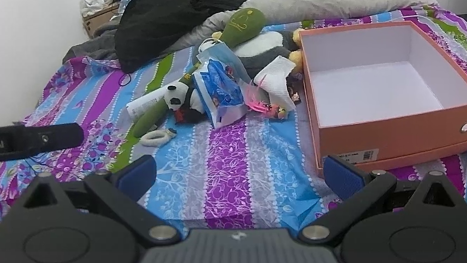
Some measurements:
Question: how far is the small panda plush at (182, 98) from the camera along each axis (x right, y down, z forward)? give three numbers in inches.
Answer: -5.1, 0.3, 22.5

